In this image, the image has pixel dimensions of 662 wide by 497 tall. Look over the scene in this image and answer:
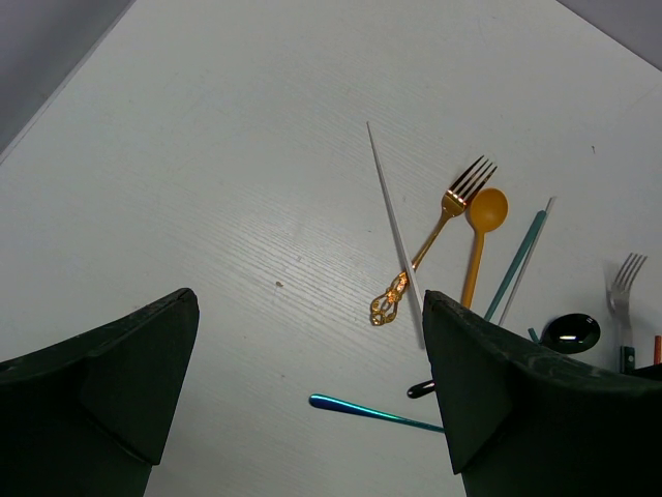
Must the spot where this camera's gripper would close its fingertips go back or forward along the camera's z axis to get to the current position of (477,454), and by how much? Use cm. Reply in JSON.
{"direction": "back", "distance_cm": 5.4}

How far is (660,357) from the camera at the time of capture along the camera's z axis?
17.27 inches

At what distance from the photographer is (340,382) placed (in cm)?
36.1

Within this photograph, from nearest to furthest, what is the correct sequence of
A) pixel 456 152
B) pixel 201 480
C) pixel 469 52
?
1. pixel 201 480
2. pixel 456 152
3. pixel 469 52

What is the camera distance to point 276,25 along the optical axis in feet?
1.365

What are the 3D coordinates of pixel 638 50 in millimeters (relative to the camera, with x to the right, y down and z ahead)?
(414, -265, 528)

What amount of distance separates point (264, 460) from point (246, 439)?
0.023 metres

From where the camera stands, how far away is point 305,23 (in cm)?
42.4

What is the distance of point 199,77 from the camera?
38.7 centimetres

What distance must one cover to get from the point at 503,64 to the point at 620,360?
0.355 meters

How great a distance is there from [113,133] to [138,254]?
0.113 metres

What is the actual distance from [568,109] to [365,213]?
0.298 metres

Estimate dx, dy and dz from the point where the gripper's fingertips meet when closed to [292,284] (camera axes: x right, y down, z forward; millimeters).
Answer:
(-23, 12, 219)

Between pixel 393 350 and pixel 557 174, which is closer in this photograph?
pixel 393 350

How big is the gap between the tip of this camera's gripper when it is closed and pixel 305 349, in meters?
0.221

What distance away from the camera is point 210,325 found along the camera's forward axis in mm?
346

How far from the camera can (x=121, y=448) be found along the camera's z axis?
9.5 centimetres

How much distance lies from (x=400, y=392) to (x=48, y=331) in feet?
0.988

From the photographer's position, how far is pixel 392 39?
44.4 centimetres

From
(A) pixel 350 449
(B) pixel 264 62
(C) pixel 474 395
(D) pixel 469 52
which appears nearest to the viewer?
(C) pixel 474 395

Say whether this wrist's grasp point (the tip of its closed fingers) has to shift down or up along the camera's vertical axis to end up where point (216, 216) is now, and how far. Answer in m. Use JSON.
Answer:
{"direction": "up", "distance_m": 0.049}

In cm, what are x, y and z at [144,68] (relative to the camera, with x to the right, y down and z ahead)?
(-16.8, -17.2, 37.7)

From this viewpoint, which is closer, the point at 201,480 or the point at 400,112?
the point at 201,480

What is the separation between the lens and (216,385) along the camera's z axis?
1.109 feet

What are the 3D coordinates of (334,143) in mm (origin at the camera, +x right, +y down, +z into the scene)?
(11, -108, 404)

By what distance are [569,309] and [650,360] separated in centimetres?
11.2

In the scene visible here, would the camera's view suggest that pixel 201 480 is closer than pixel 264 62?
Yes
